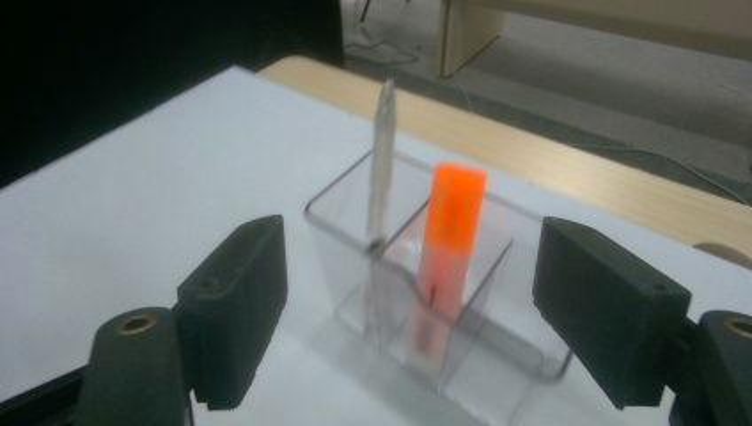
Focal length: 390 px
[request] If I add a logo on one half, which half makes it overlap the part of the organizer at (497, 354), right or left?
[reply] right
[request] Which way does the organizer at (497, 354) travel if it's shoved inward, toward the photo's middle, right or left?
[reply] left
